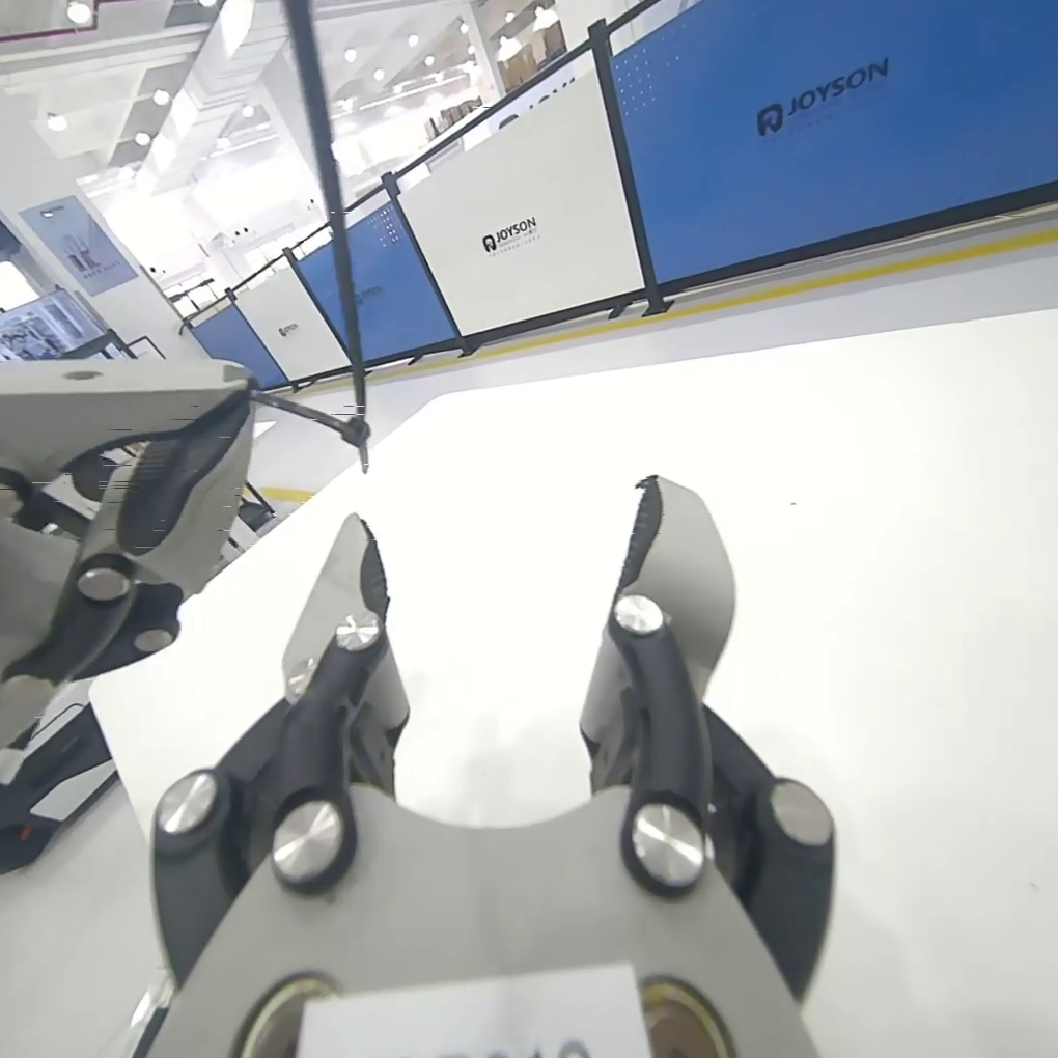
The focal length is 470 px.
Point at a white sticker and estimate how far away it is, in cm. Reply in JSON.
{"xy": [567, 1032], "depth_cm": 4.3}
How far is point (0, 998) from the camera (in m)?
1.09
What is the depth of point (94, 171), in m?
4.31
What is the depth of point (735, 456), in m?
0.34
